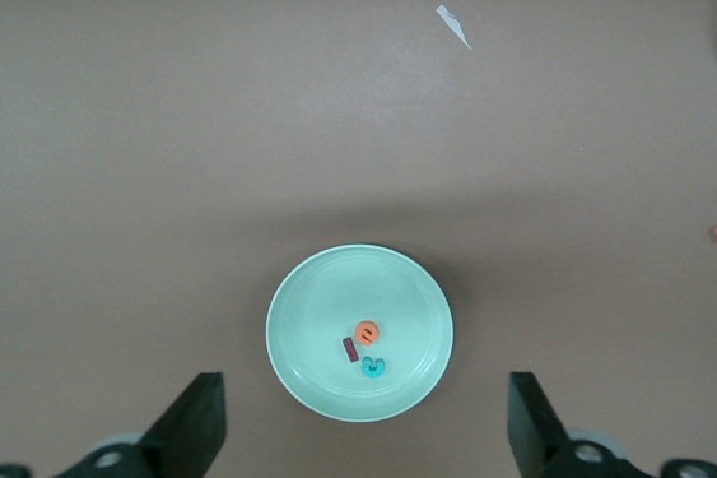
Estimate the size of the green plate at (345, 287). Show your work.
Real size: about 19.7 cm
Edge pixels: (266, 333), (452, 333)
Size in pixels = 452 - 266 = 186 px
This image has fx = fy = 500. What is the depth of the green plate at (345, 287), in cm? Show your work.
Depth = focal length * real size / size in pixels = 500 * 19.7 / 186 = 53.0 cm
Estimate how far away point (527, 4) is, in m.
0.505
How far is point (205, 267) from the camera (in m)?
0.535
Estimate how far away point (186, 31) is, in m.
0.502
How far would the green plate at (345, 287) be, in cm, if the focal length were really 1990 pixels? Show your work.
Depth = focal length * real size / size in pixels = 1990 * 19.7 / 186 = 210.8 cm
